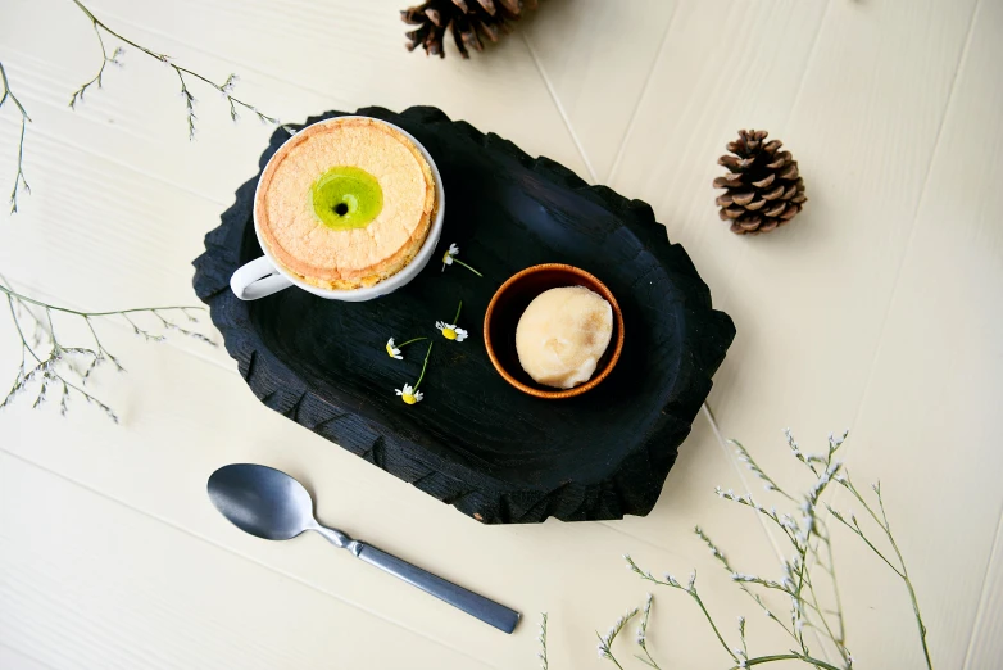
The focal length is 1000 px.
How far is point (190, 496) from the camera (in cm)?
53.0
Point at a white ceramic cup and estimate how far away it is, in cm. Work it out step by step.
Pixel: (281, 279)
Endpoints: (232, 289), (445, 207)
Size in the image = sqrt((445 - 232)^2 + (289 - 207)^2) = 228 px
Actual size: about 11.1 cm
Distance = focal length * actual size / size in the image = 1000 * 11.1 / 228 = 48.7 cm
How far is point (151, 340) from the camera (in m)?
0.542
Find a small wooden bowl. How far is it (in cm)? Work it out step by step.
Pixel: (518, 304)
Endpoints: (485, 313), (622, 343)
Size in the image = sqrt((622 - 485)^2 + (343 - 313)^2) = 140 px
Actual size: about 7.0 cm
Distance = focal length * actual size / size in the image = 1000 * 7.0 / 140 = 50.0 cm
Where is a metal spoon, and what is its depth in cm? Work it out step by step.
Pixel: (293, 515)
Endpoints: (210, 476), (516, 623)
Size in the image = sqrt((516 - 210)^2 + (623 - 476)^2) = 339 px
Actual size: about 17.6 cm
Distance = focal length * actual size / size in the image = 1000 * 17.6 / 339 = 51.9 cm
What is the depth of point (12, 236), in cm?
55.3
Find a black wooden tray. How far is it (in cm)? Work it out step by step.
Pixel: (461, 377)
Endpoints: (195, 289), (707, 377)
Size in the image = sqrt((707 - 195)^2 + (377 - 289)^2) = 520 px
Actual size: about 26.0 cm
Distance = focal length * actual size / size in the image = 1000 * 26.0 / 520 = 50.0 cm
